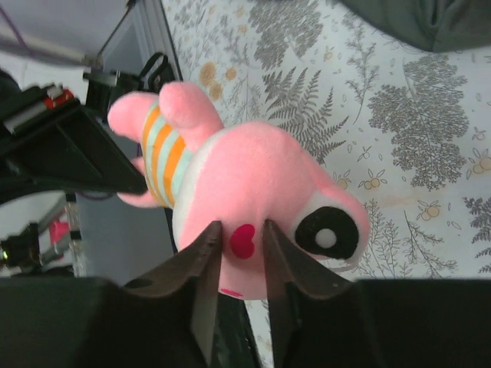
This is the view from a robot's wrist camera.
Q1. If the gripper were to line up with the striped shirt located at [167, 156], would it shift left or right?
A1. left

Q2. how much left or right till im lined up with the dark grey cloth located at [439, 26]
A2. 16.5 centimetres right

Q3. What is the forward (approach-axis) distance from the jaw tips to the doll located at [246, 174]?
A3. around 1.9 centimetres

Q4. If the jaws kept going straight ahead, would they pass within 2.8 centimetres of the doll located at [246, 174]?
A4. yes

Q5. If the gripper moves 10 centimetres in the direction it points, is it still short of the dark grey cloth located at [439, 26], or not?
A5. yes

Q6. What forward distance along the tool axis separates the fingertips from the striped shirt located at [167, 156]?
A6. around 6.0 centimetres

